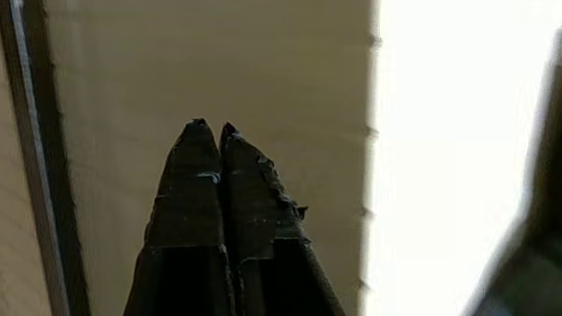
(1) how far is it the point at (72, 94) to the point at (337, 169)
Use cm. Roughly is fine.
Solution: 12
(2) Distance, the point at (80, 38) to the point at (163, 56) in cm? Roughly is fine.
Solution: 5
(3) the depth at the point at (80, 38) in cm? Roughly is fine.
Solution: 21
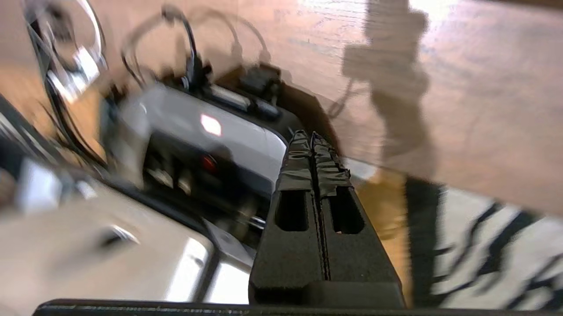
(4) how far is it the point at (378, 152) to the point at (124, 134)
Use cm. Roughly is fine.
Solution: 53
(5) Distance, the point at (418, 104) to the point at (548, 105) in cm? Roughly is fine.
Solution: 21
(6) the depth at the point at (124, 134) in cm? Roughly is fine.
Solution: 54
